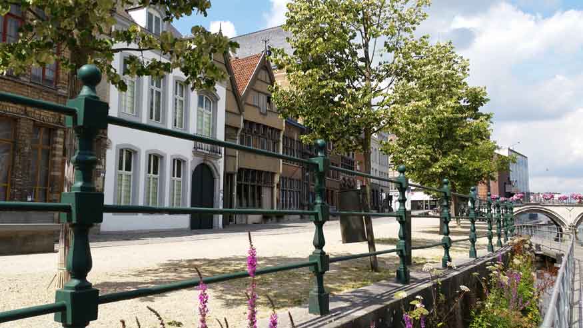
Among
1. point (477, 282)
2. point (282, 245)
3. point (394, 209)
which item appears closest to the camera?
point (477, 282)

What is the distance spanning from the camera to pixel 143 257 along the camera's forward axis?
953 cm

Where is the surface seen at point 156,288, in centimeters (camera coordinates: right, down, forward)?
(-65, 60, 224)

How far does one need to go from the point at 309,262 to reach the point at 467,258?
19.1 ft

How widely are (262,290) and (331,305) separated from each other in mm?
1815

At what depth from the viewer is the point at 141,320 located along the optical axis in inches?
161

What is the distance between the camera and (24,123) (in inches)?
570

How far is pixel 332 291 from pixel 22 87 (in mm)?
13191

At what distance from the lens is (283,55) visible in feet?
32.6

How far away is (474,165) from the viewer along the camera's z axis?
2122 centimetres

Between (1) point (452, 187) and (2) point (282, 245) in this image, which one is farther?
(1) point (452, 187)

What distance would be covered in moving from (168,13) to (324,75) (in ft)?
13.5

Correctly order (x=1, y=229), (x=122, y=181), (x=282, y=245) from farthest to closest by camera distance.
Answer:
(x=122, y=181), (x=282, y=245), (x=1, y=229)

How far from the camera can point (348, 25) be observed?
9.59 m

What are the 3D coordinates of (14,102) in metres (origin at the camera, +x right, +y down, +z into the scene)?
(-1.06, -0.24, 1.77)

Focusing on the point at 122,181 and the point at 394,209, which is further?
the point at 394,209

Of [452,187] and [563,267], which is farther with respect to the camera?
[452,187]

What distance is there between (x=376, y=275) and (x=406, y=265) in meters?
2.23

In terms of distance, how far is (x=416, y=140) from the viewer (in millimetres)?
19562

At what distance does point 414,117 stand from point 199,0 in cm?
620

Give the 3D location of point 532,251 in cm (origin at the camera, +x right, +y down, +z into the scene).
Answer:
(741, 270, 1432)

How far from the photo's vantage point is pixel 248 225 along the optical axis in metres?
27.8

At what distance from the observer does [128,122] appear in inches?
90.4
